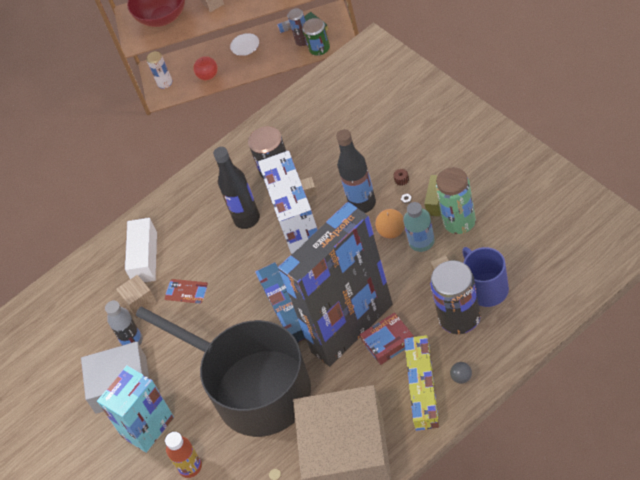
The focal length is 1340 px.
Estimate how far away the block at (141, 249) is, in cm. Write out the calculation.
Real span ≈ 6.2 cm
Edge pixels: (126, 249), (155, 250)
Span in the image = sqrt((155 - 126)^2 + (250 - 249)^2) = 29 px
Depth = focal length * real span / span in the image = 1340 * 6.2 / 29 = 286.5 cm
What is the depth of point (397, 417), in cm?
259.0
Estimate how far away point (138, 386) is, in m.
2.561
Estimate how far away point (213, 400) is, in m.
2.557
